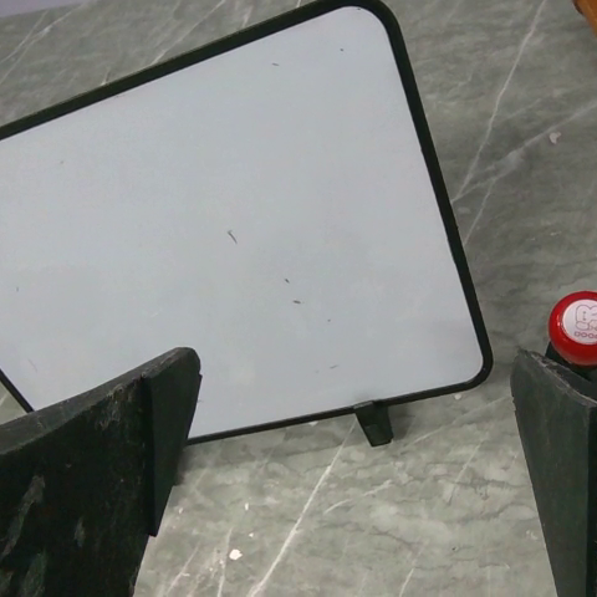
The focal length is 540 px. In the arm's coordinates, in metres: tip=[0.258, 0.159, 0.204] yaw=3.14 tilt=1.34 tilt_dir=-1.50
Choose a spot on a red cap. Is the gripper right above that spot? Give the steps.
Red cap: at (587, 320)
Going straight down, the gripper lands at: (463, 469)
Error right in the picture ≈ 0.075 m
Error up in the picture ≈ 0.055 m
Picture right, in the arm's axes = (cos(yaw), sin(yaw)) = (cos(3.14), sin(3.14)) = (-1.000, 0.002)
Picture up, in the arm's axes = (-sin(yaw), cos(yaw)) = (-0.002, -1.000)
Move = error right × picture right + error up × picture up = 0.075 × (-1.000, 0.002) + 0.055 × (-0.002, -1.000) = (-0.075, -0.055) m
New position = tip + move = (0.258, 0.159) + (-0.075, -0.055) = (0.183, 0.104) m
Distance to move = √((-0.075)² + (-0.055)²) = 0.093 m
Lined up (within 0.02 m)? 0.093 ≥ 0.02, so no
